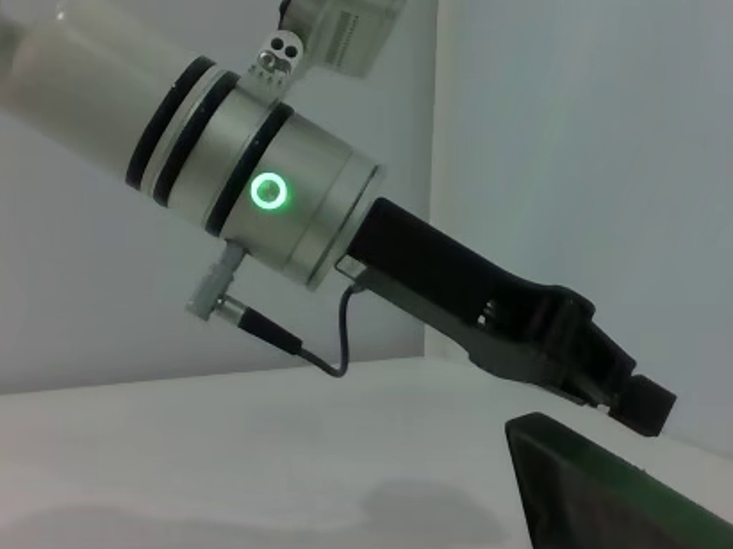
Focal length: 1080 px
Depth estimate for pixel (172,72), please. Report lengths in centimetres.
37.0 centimetres
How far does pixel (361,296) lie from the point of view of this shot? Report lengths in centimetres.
93.4 centimetres
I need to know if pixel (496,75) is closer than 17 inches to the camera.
no
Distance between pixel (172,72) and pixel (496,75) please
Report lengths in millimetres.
518 millimetres
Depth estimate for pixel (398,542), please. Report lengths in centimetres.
54.7 centimetres
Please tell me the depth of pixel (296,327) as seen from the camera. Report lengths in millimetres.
907 millimetres
